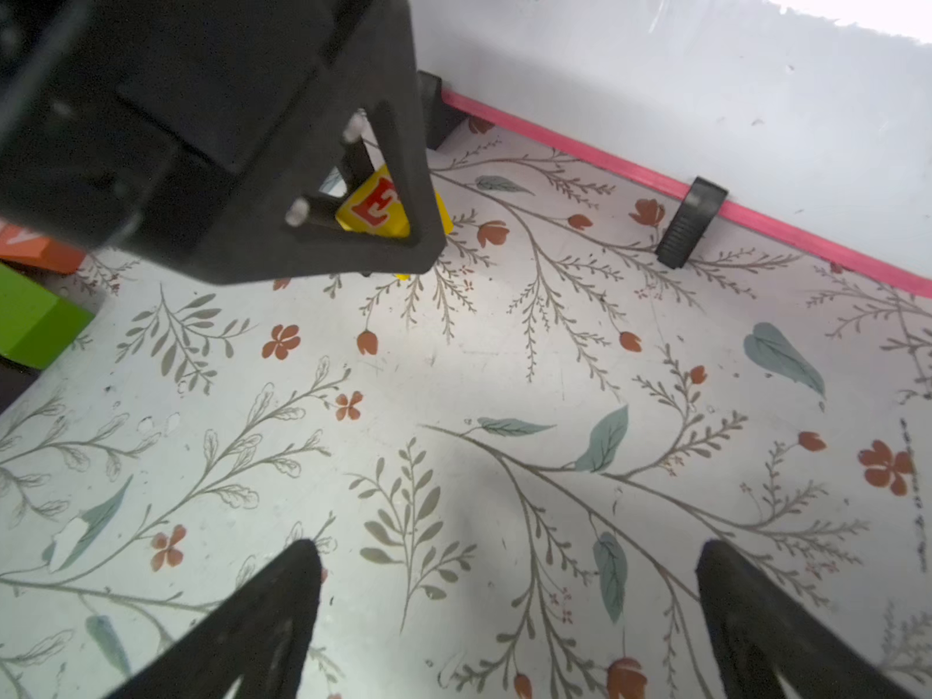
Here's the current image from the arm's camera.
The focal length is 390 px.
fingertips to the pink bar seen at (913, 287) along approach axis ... 73 millimetres.
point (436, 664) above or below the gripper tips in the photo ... Below.
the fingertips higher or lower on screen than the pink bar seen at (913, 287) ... Lower.
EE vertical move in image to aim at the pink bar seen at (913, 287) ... Up.
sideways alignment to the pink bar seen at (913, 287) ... Right 144 millimetres.
